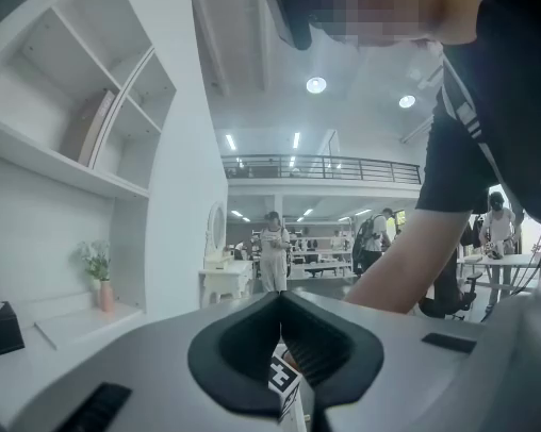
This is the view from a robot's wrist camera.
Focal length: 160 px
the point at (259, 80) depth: 3.91 m
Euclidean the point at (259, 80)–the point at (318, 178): 3.45 m
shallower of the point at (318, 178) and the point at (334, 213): the point at (318, 178)
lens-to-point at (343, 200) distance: 4.82 m
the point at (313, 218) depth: 5.85 m
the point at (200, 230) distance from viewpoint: 1.65 m
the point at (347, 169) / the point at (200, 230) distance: 4.67 m
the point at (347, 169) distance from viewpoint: 4.67 m
